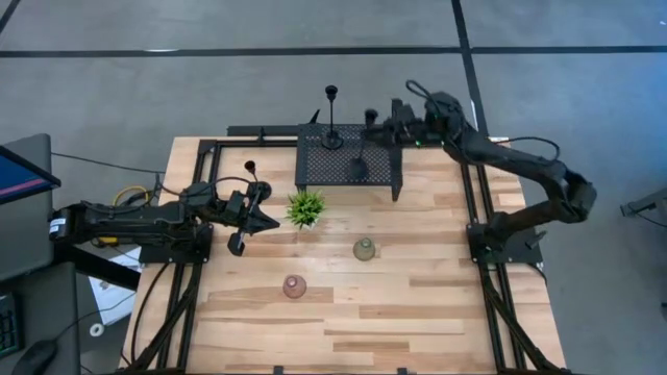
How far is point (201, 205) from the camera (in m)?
0.772
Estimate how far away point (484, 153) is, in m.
0.721
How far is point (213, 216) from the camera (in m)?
0.817
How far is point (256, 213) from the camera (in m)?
0.813
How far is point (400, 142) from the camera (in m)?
0.791
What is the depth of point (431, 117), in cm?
72.4
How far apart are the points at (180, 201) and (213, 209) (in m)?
0.083
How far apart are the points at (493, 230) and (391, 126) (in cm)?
40.6
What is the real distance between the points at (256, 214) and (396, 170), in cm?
35.3
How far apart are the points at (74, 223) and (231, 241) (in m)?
0.391
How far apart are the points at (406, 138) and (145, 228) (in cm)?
71.3
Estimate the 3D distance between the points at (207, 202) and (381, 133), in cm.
44.8
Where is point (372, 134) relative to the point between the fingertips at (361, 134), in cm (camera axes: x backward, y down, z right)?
1.8, 0.3, 2.6
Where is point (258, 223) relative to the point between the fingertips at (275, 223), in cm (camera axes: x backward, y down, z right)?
0.7, -0.1, -3.9
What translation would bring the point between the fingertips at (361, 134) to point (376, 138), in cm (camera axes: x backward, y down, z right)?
1.7, 1.0, 3.7
